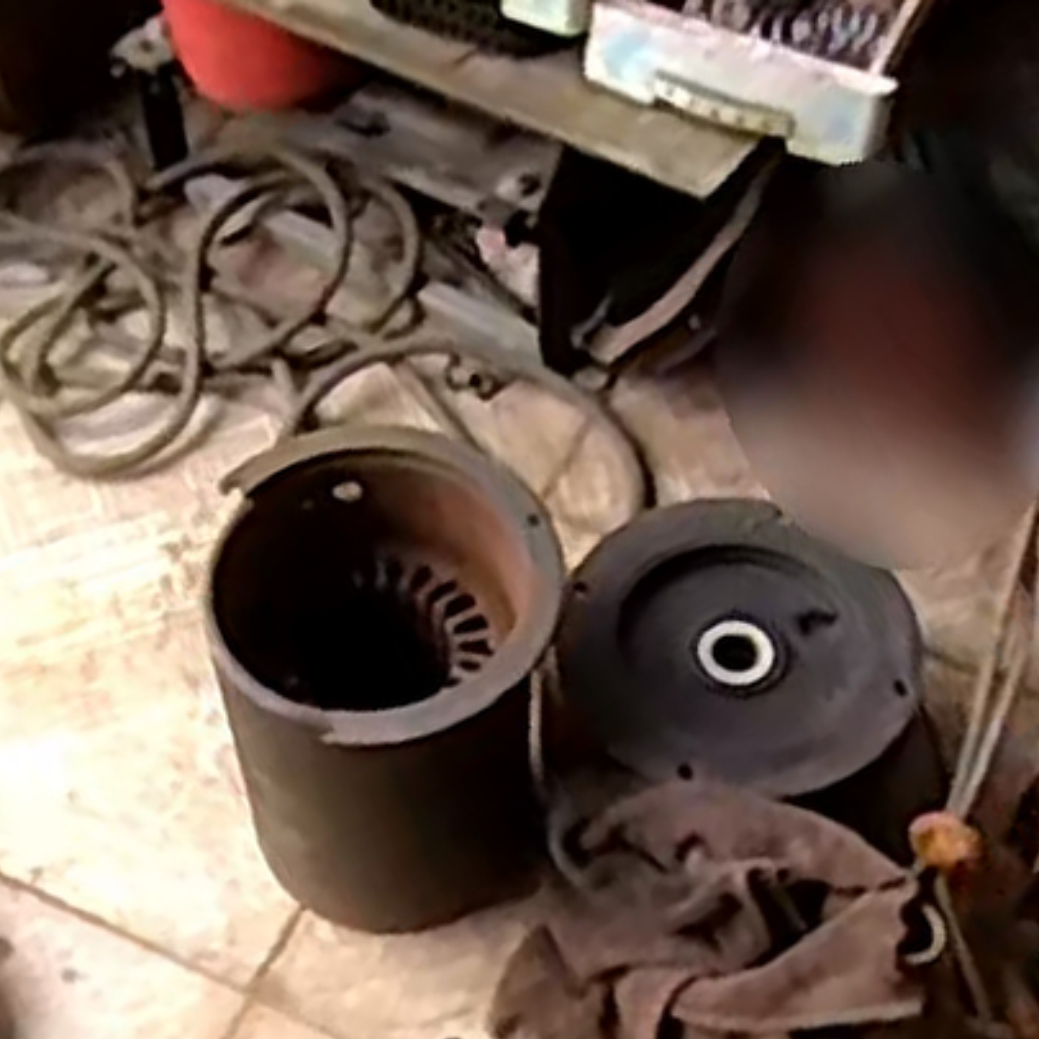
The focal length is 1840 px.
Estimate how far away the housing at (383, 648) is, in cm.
77.7
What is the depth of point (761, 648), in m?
0.753
